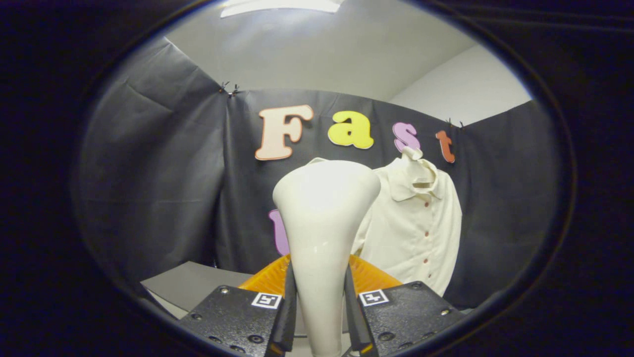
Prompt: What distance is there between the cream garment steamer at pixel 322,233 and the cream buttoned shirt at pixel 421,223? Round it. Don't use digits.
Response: thirty-seven centimetres

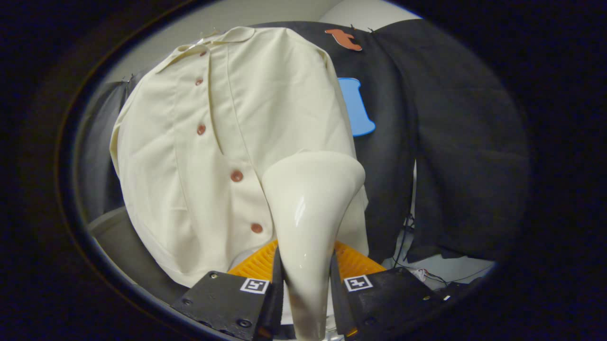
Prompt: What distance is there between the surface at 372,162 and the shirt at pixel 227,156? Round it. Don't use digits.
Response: fifty-eight centimetres

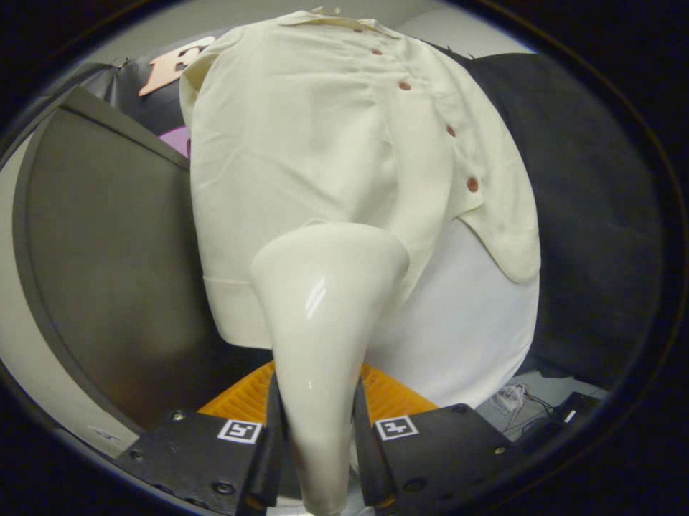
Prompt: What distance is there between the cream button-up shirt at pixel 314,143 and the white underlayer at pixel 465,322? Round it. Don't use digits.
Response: twenty-seven centimetres

